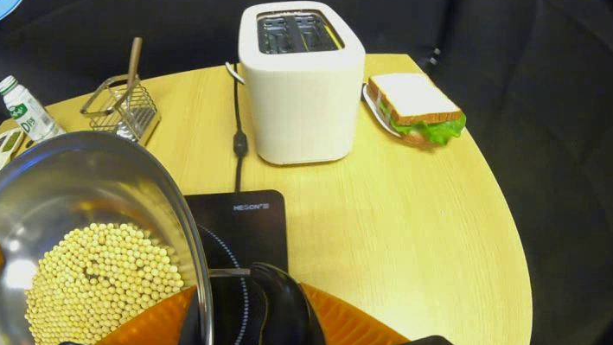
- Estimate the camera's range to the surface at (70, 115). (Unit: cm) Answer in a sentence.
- It's 45.8 centimetres away.
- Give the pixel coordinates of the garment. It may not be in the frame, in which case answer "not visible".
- not visible
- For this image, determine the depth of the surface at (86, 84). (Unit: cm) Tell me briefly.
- Around 56.7 centimetres.
